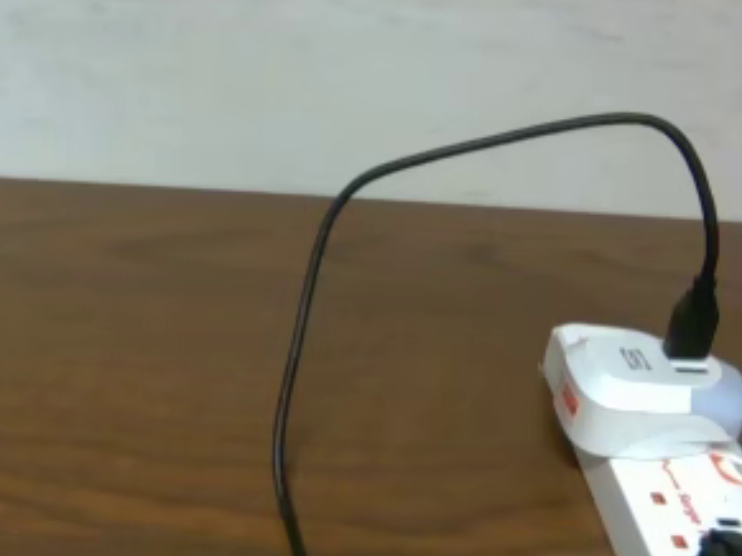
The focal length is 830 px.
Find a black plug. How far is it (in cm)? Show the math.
Pixel: (689, 335)
Edge pixels: (684, 359), (704, 280)
Span in the image = √((704 - 684)² + (359 - 280)²) = 81 px
Actual span ≈ 3.4 cm
Distance = focal length × actual span / span in the image = 830 × 3.4 / 81 = 34.8 cm
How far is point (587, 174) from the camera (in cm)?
59.2
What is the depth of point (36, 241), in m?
0.54
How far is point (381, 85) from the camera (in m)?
0.56
